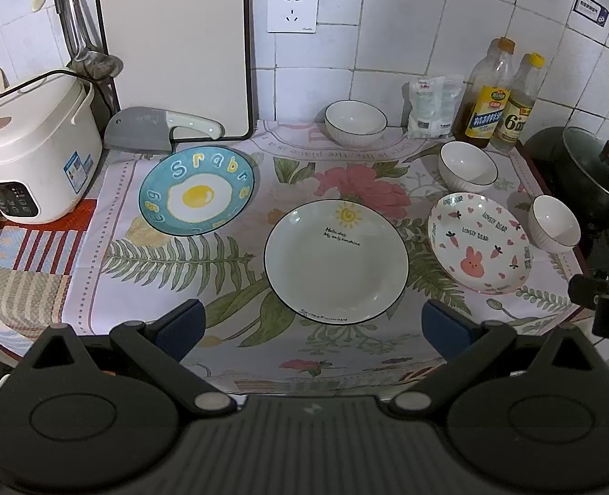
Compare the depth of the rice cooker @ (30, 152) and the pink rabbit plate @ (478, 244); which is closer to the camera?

the rice cooker

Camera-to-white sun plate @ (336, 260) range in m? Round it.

0.52 m

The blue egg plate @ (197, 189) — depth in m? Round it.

0.58 m

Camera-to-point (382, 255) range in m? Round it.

0.51 m

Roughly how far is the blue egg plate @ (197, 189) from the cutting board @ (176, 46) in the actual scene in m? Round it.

0.26 m

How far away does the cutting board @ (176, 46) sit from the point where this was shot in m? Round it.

0.49 m

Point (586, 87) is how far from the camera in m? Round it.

0.55 m

